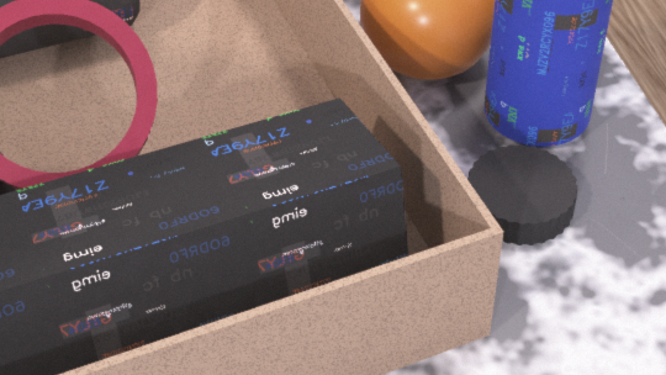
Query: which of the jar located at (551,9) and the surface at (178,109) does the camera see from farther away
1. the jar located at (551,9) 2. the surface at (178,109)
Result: 2. the surface at (178,109)
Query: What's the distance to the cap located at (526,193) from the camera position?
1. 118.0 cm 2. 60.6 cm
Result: 2. 60.6 cm
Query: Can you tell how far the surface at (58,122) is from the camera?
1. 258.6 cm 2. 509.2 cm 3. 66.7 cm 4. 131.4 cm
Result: 3. 66.7 cm
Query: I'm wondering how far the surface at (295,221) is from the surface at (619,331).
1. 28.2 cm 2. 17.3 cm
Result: 2. 17.3 cm
